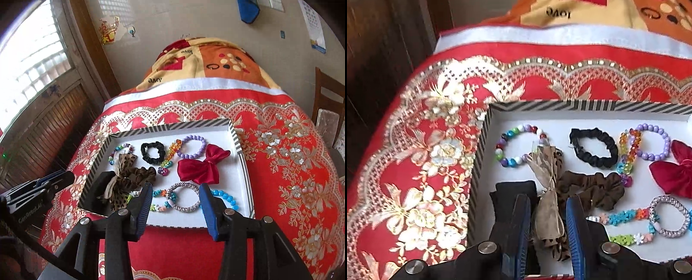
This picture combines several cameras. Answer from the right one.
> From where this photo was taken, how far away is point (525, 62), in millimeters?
406 mm
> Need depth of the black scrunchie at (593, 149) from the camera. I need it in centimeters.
31.0 cm
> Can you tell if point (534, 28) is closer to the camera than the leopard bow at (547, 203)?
No
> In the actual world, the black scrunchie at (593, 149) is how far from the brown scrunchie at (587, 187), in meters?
0.072 m
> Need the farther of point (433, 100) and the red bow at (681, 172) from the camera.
Point (433, 100)
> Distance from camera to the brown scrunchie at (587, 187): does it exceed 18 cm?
Yes
